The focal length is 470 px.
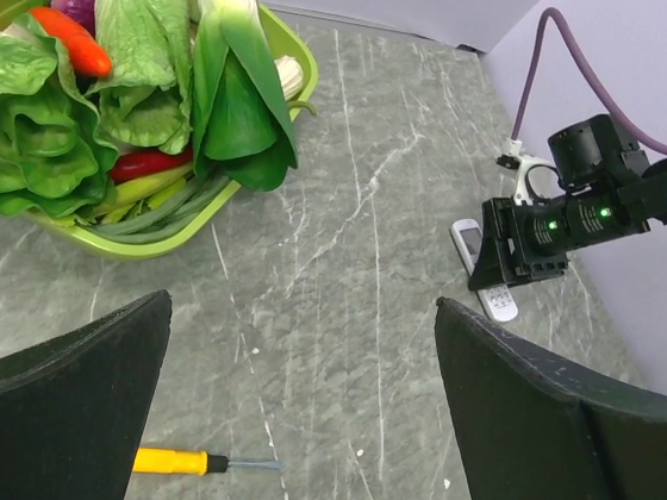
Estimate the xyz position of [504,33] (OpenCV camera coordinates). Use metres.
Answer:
(0.324, -0.410, 0.887)

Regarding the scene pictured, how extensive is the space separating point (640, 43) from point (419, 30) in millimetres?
339

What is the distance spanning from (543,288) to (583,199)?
0.25m

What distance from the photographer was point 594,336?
707mm

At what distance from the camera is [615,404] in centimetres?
7.0

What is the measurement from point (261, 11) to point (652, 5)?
1.884 feet

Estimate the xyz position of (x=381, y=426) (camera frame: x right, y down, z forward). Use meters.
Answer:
(0.049, 0.181, 0.476)

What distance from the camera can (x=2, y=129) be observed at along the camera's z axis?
0.28 meters

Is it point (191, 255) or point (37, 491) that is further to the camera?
point (191, 255)

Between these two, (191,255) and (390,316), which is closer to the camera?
(191,255)

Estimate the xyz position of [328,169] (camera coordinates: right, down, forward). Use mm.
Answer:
(-7, -101, 588)

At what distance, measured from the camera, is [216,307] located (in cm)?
44.5

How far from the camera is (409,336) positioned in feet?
1.77

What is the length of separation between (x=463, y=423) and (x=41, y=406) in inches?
3.77

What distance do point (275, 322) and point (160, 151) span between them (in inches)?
7.70

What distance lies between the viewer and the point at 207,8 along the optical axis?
39.7cm

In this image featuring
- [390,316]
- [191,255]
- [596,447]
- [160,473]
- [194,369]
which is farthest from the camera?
[390,316]

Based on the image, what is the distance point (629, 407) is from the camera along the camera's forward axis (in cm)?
6.7

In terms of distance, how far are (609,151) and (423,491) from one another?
0.38 meters

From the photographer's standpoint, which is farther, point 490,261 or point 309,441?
point 490,261

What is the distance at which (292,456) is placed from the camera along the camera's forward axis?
421 mm

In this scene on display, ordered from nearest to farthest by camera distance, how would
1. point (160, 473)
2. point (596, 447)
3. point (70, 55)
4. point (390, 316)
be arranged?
point (596, 447) → point (70, 55) → point (160, 473) → point (390, 316)

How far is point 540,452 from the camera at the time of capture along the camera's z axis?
8.0 cm
